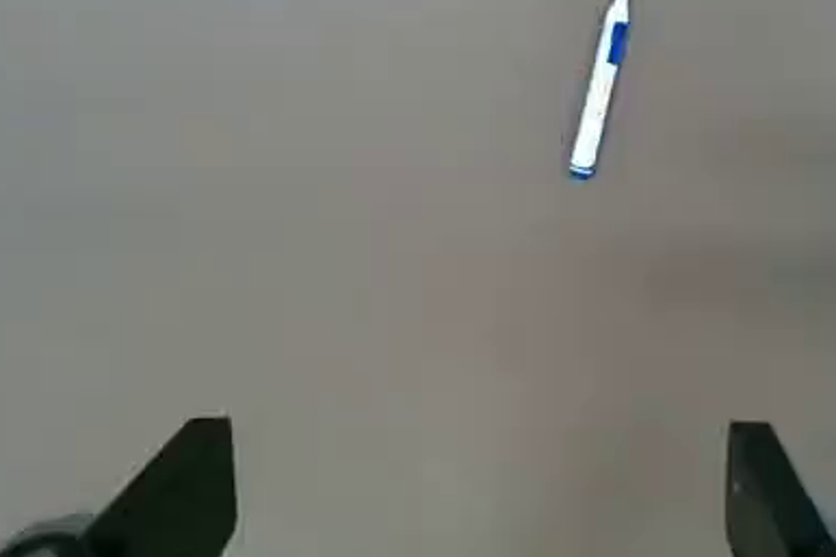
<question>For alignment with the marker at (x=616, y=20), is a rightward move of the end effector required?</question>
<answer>Yes.</answer>
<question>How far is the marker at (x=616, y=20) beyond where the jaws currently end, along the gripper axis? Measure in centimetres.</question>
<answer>41.3</answer>
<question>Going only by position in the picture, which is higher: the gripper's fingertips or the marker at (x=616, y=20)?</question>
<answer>The marker at (x=616, y=20).</answer>
